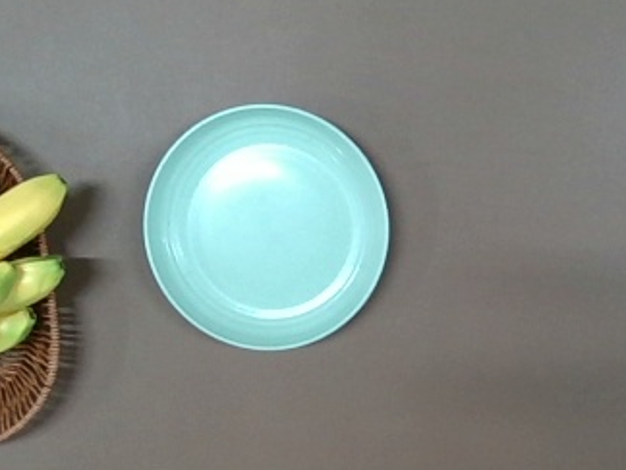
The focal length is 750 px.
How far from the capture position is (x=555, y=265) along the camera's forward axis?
2.057ft

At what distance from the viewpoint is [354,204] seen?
0.62m

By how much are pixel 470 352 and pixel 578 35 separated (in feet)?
0.90

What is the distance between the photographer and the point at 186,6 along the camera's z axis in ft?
2.06

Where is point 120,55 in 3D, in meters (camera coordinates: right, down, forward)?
(-0.154, -0.143, 0.635)

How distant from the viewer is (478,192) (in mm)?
626

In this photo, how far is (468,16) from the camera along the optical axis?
61.6 cm

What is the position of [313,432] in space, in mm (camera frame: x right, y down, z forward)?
(1, 175, 651)

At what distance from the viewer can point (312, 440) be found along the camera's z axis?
0.65m

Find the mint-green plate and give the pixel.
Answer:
(267,227)

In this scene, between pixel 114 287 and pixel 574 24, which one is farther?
pixel 114 287

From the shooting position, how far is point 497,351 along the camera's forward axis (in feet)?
2.08

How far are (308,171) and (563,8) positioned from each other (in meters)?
0.24

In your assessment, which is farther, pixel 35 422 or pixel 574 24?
pixel 35 422

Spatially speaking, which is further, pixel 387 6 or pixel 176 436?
pixel 176 436

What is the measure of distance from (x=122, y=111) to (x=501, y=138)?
0.31 metres

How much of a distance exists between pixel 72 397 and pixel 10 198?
0.19m

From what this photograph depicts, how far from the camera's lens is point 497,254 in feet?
2.06
